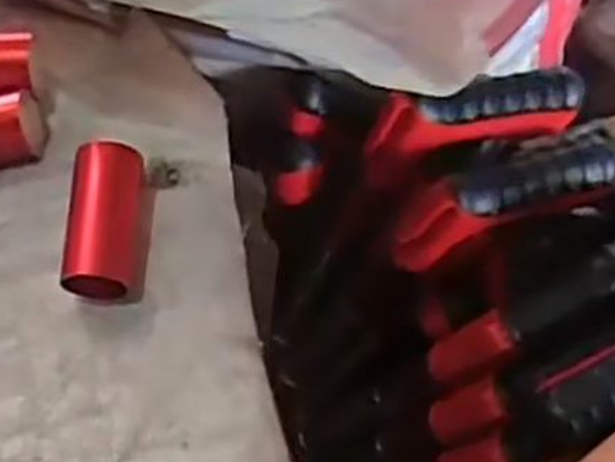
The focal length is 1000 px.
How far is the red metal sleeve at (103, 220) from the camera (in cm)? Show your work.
Edge pixels: (118, 141), (98, 300)
Actual size ≈ 6.7 cm
Size in pixels = √((118 - 98)² + (300 - 141)²) = 160 px
Depth = focal length × actual size / size in pixels = 1000 × 6.7 / 160 = 41.9 cm
